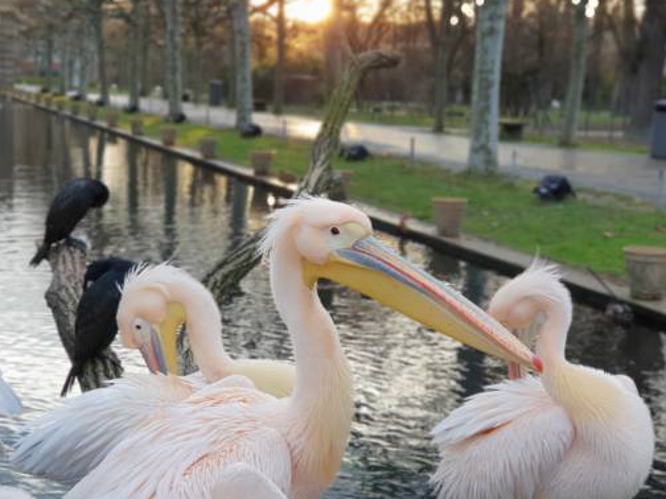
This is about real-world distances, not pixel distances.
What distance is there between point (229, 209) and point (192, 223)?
82.2 inches

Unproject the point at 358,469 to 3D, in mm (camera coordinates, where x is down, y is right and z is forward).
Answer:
(1484, 174, 7391)

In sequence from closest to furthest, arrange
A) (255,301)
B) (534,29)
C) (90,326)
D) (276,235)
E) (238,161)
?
1. (276,235)
2. (90,326)
3. (255,301)
4. (238,161)
5. (534,29)

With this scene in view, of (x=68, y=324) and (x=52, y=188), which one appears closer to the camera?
(x=68, y=324)

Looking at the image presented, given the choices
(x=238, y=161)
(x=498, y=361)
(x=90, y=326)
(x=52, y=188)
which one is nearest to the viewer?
(x=90, y=326)

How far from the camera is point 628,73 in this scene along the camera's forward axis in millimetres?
54377

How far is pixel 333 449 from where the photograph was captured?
4.21 meters

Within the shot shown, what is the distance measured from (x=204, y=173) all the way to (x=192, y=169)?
3.44 ft

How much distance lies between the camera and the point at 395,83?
66864mm

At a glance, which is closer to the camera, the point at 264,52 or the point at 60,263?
the point at 60,263

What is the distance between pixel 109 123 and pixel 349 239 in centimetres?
3960

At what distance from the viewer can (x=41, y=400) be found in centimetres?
857

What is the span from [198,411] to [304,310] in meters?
0.57

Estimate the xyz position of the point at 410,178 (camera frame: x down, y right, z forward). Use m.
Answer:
(-1.45, 1.59, 22.53)

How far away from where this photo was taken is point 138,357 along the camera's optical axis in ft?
32.5

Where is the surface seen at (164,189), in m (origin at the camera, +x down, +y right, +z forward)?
(-1.27, -3.56, 23.14)

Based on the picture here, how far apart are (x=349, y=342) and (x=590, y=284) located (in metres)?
3.40

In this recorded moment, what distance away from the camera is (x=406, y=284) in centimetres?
410

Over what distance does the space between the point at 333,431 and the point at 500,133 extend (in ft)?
114

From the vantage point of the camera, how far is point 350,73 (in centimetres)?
843

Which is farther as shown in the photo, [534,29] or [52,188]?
[534,29]

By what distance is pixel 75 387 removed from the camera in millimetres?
8892

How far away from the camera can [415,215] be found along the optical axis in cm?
1782
